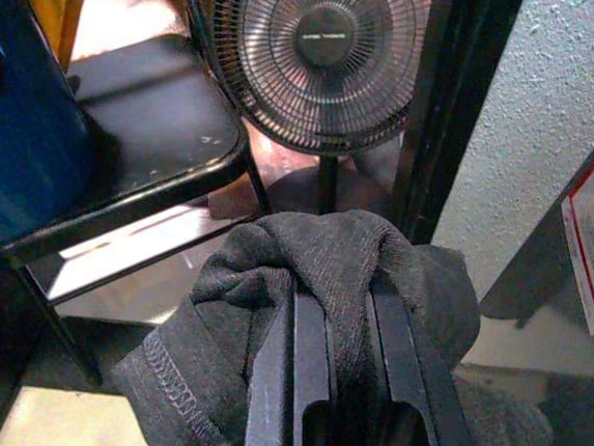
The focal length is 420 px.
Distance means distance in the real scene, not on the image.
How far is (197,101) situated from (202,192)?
150 millimetres

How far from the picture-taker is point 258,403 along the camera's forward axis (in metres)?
0.069

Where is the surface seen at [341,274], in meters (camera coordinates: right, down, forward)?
(0.010, 0.011, 0.092)

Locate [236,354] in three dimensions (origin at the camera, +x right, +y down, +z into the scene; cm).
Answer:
(-1.5, 3.2, 10.1)

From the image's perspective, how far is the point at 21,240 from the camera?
18.75 inches

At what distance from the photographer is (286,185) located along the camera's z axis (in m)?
0.942

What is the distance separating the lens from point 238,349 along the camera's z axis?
4.00 inches

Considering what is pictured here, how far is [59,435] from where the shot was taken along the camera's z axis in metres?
0.781

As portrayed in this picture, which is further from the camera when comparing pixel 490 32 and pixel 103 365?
pixel 103 365

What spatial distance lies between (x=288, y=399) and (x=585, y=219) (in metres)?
0.202

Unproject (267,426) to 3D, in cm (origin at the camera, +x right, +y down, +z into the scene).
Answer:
(-0.5, 3.2, 6.5)

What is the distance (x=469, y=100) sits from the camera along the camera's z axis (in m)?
0.345

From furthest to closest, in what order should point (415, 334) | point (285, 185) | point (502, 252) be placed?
point (285, 185)
point (502, 252)
point (415, 334)

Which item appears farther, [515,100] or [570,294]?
[515,100]

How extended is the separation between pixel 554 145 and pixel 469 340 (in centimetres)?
29.6

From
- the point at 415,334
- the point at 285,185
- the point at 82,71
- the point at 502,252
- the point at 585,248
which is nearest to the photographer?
the point at 415,334

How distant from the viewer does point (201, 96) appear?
0.616m

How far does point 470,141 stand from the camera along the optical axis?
1.222 feet

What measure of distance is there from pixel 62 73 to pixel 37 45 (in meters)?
0.066

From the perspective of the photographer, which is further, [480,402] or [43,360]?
[43,360]

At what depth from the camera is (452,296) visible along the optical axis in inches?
4.84

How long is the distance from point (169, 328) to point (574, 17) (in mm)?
310

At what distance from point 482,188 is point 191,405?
39.0 cm
